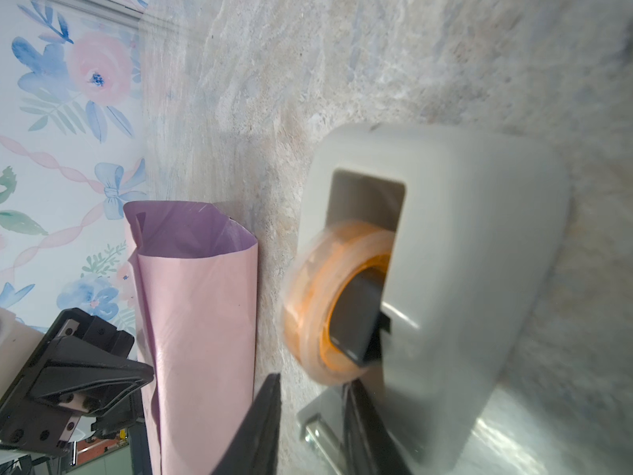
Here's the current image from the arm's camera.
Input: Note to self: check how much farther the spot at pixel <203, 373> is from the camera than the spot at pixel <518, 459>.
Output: 112 millimeters
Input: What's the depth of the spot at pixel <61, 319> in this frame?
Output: 242 millimeters
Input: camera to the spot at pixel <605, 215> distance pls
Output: 68 millimeters
